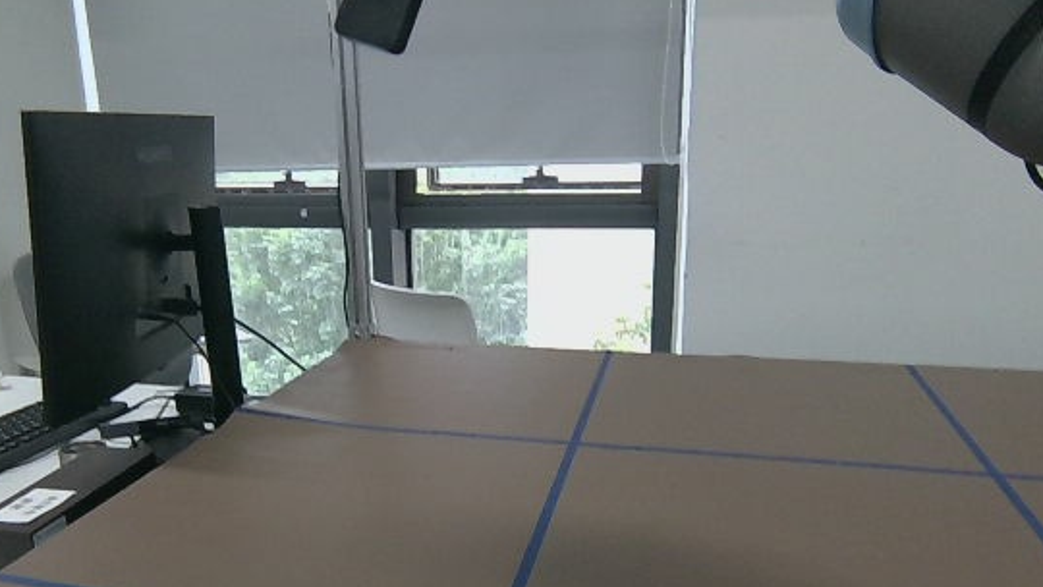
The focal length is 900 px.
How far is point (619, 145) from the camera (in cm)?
238.3
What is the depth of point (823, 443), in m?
0.935
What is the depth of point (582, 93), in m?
2.368
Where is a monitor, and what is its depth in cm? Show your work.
Location: (114, 180)
Edge pixels: (119, 113), (138, 381)
Size in pixels = sqrt((138 - 119)**2 + (381 - 113)**2) = 269 px
True size ~ 31.1 cm
Depth = focal length * true size / size in pixels = 900 * 31.1 / 269 = 104.1 cm
